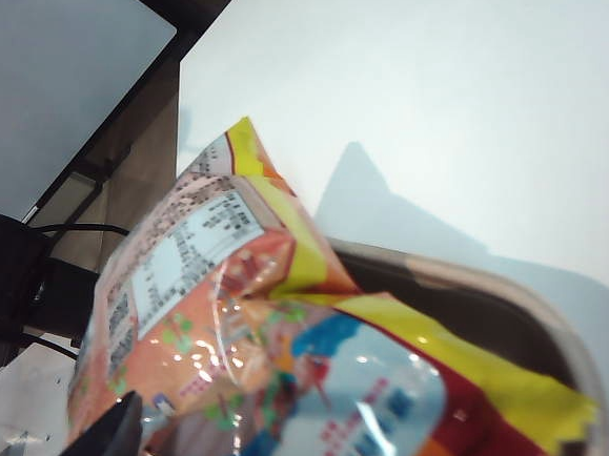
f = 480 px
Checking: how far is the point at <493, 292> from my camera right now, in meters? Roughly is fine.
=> 0.18
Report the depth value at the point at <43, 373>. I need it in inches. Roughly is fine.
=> 18
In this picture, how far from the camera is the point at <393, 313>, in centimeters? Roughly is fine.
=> 9
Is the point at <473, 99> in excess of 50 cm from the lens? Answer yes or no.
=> No.
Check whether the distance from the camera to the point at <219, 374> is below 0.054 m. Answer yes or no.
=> No.
